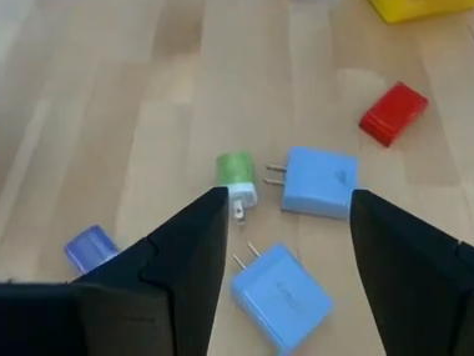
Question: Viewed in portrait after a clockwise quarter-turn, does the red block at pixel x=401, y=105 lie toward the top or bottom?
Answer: bottom

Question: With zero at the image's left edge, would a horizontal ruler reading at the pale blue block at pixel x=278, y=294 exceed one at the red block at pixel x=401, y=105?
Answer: no

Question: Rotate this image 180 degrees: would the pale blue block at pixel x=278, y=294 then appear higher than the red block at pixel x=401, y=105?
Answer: yes

